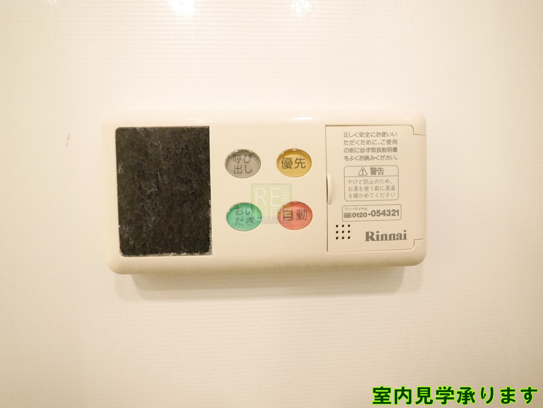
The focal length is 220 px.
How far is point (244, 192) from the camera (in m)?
0.122
